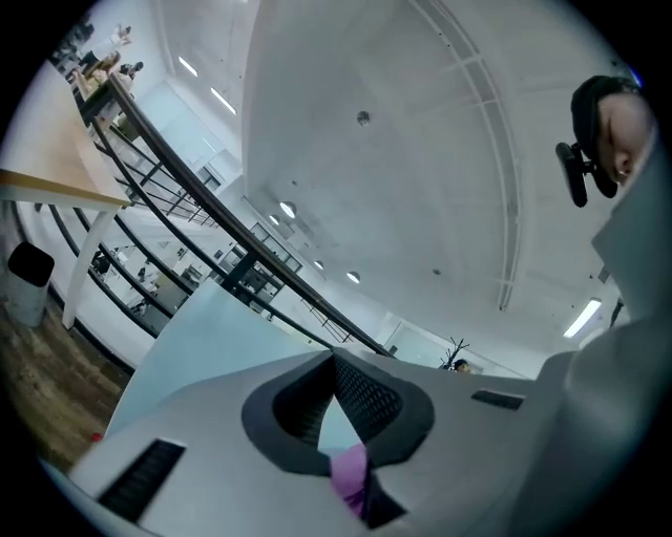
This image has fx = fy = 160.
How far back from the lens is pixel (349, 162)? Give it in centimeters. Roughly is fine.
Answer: 290
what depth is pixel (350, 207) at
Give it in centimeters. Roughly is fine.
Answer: 390
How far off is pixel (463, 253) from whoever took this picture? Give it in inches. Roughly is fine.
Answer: 110
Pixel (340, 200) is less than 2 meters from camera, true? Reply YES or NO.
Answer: NO.
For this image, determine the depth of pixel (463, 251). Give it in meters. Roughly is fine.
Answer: 2.76
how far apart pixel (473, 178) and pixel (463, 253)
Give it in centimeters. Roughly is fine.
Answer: 160
